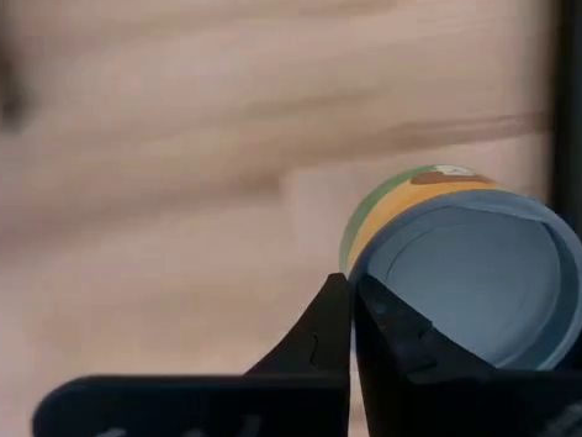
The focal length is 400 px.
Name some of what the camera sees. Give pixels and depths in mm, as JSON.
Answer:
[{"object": "loose can", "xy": [480, 274], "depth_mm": 120}]

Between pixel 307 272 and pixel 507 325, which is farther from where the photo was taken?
pixel 307 272

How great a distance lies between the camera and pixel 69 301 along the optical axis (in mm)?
221

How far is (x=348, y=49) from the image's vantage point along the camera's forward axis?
0.572 feet

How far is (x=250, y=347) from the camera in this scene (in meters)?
0.221

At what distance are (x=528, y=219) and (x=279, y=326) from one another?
0.141 m

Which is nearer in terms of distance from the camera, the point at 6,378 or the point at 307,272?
the point at 307,272

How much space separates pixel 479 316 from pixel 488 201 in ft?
0.125

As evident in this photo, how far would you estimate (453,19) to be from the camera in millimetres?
167

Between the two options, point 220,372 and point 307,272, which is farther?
point 220,372

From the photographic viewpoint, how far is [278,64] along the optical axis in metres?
0.178

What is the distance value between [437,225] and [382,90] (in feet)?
0.278

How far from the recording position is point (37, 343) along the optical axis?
230 millimetres

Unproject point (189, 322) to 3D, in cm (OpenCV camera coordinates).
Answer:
(-5.4, 5.6, 21.9)

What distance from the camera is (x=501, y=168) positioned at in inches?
7.30

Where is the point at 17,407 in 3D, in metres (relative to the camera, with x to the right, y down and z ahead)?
(-0.160, 0.112, 0.246)

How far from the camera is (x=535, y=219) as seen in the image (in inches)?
4.39
